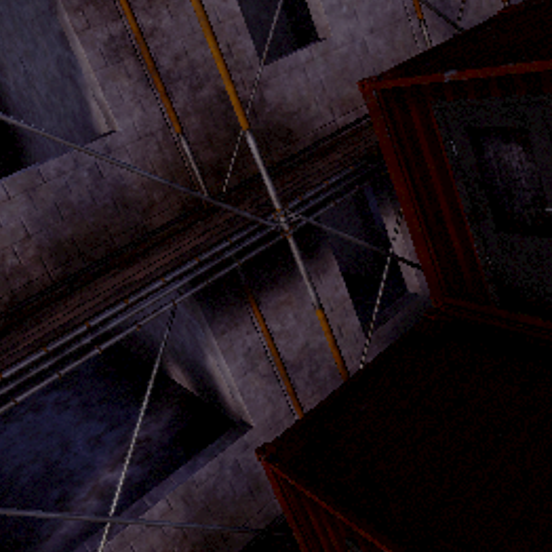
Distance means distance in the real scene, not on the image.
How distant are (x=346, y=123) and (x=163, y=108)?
2.59 m

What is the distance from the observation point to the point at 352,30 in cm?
864

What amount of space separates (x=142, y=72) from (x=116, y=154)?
3.10ft

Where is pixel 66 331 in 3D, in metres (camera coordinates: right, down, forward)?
(-1.71, 0.40, 5.91)

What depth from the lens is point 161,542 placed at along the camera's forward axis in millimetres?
8395

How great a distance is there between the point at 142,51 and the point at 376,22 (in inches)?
138

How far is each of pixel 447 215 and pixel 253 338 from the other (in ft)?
10.4

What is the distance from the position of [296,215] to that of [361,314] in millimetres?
6129

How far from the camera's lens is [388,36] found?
8970mm

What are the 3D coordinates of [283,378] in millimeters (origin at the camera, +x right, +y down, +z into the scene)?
(132, 1186, 8640)

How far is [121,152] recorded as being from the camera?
7338mm

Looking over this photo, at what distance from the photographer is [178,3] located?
7357 millimetres

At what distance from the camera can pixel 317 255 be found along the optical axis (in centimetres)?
891

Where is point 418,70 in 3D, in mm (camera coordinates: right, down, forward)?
(1369, -1983, 6130)

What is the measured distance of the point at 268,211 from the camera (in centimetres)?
672

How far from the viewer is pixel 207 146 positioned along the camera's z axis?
7842mm

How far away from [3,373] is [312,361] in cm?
451

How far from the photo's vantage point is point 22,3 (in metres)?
9.04
